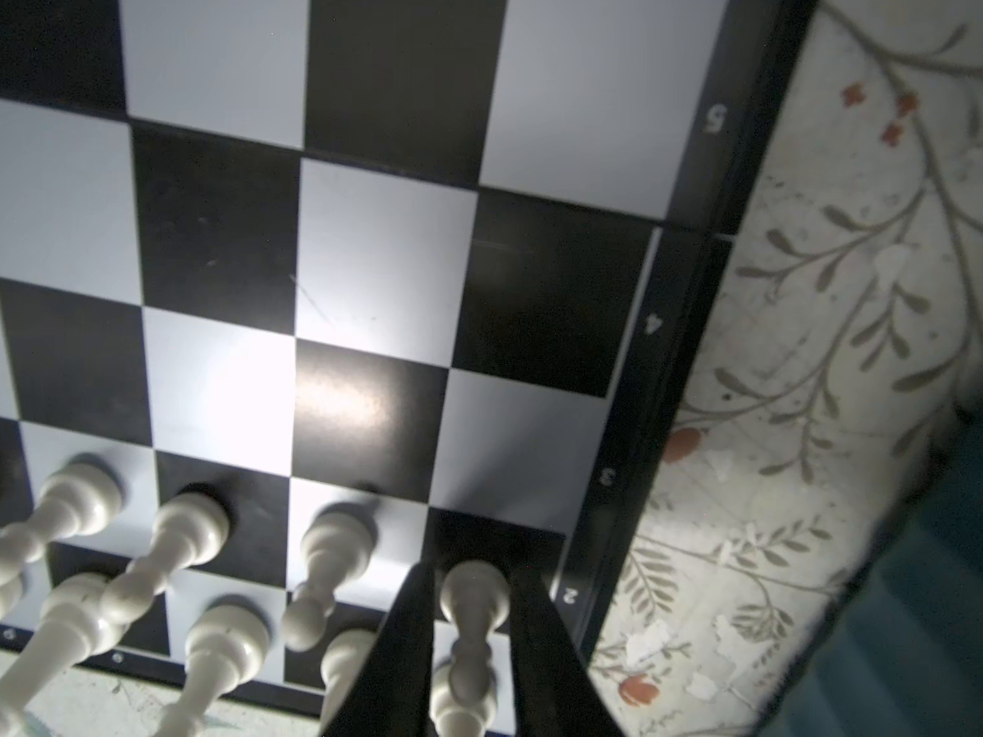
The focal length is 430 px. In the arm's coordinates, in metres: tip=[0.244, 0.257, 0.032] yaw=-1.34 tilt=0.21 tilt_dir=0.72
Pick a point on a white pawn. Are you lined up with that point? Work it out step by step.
White pawn: at (474, 593)
Going straight down, the gripper lands at: (469, 588)
Gap right in the picture ≈ 0.001 m
Gap up in the picture ≈ 0.000 m
Picture right, in the arm's axes = (cos(yaw), sin(yaw)) = (cos(-1.34), sin(-1.34)) = (0.229, -0.973)
Picture up, in the arm's axes = (-sin(yaw), cos(yaw)) = (0.973, 0.229)
Move = gap right × picture right + gap up × picture up = 0.001 × (0.229, -0.973) + 0.000 × (0.973, 0.229) = (0.000, -0.001) m
Target = tip + move = (0.244, 0.257) + (0.000, -0.001) = (0.244, 0.256) m
Length of the move = √(0.000² + (-0.001)²) = 0.001 m
Lined up (within 0.02 m)? 0.001 < 0.02, so yes
